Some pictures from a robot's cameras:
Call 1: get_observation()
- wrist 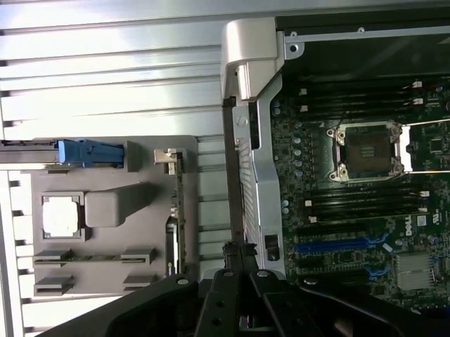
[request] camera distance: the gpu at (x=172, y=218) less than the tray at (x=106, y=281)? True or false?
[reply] true
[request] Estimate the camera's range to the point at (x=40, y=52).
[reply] 14.3 inches
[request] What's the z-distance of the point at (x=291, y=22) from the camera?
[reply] 7.8 inches
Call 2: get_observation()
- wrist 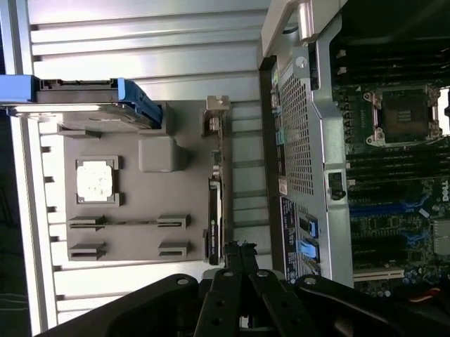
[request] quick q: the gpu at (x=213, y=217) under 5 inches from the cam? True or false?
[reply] false
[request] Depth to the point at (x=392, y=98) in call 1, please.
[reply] 13.6 inches
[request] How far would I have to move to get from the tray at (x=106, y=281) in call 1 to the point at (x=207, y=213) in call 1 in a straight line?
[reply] 6.4 inches
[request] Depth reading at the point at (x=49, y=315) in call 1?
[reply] 14.7 inches
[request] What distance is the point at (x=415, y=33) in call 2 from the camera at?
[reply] 12.7 inches
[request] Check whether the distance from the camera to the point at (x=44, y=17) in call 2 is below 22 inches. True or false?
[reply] true
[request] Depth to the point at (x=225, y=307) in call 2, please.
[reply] 3.2 inches
